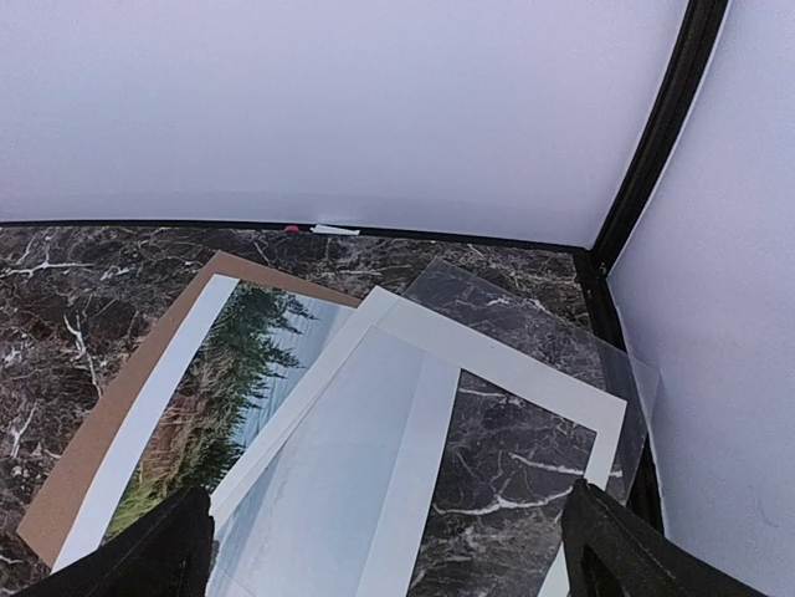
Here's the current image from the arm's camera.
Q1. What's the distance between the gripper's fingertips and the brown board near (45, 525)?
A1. About 0.407 metres

